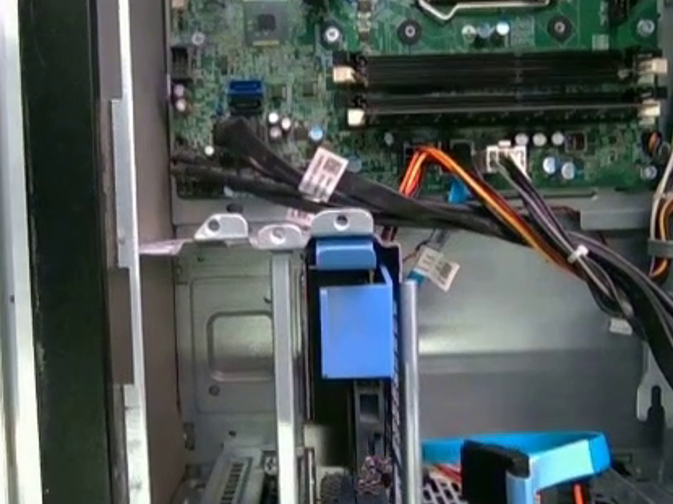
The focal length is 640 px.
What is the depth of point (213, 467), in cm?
33.1
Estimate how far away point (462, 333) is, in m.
0.342
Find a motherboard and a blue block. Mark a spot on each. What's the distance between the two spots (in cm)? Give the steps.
Motherboard: at (373, 7), depth ≈ 31.8 cm
Blue block: at (359, 344), depth ≈ 18.3 cm
Offset across the image ≈ 14.8 cm
Depth offset = 31.8 - 18.3 = 13.5 cm
Distance = √(offset across the image² + depth offset²) = √(14.8² + 13.5²) = 20.0 cm
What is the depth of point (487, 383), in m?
0.343
